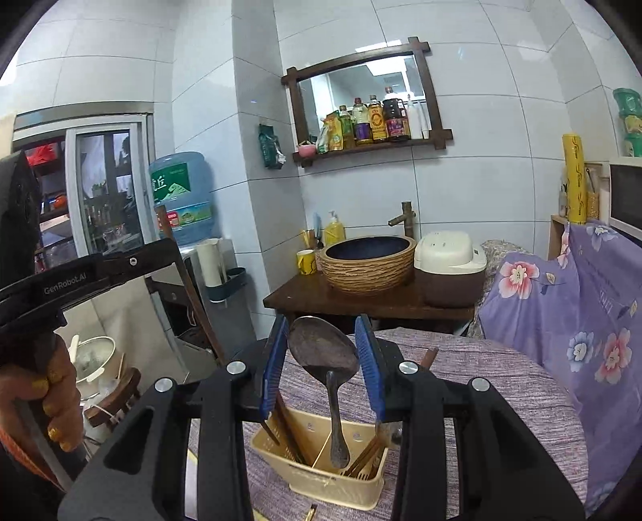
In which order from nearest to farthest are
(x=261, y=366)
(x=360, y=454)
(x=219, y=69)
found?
(x=261, y=366) < (x=360, y=454) < (x=219, y=69)

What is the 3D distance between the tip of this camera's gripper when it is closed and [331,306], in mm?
729

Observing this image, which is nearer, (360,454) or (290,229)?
(360,454)

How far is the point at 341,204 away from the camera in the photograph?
1.208 m

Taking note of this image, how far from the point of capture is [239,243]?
1026 millimetres

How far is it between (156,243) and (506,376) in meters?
0.582

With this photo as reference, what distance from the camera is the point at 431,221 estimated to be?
41.34 inches

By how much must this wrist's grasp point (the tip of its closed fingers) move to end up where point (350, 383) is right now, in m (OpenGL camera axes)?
(0.060, -0.225, -0.340)

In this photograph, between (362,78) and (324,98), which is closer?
(362,78)

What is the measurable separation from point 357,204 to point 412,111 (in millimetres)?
521

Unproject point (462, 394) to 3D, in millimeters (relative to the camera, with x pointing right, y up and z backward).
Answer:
(46, -45, -63)

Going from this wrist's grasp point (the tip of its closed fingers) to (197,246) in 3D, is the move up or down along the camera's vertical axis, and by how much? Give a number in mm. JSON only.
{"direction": "up", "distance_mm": 81}

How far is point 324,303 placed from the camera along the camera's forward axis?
861mm

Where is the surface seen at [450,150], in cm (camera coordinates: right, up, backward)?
(56.7, 47.6, -90.8)

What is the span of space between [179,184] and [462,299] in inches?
41.95

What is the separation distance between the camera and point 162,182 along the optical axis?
2.584 ft

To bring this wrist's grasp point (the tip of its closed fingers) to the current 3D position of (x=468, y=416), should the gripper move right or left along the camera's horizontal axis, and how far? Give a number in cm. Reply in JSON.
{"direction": "right", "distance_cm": 4.4}

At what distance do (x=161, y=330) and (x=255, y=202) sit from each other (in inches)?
30.74

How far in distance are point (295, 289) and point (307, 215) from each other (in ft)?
1.489

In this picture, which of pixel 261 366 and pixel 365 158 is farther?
pixel 365 158

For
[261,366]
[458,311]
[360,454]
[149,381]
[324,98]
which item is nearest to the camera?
[261,366]

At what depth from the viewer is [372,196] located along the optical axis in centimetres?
112.9

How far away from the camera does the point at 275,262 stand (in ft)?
3.504

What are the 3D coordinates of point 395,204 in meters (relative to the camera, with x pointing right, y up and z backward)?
(0.344, 0.252, -1.096)

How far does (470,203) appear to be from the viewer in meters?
0.945

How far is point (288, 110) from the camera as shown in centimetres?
114.8

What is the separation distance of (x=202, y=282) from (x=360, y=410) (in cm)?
74.3
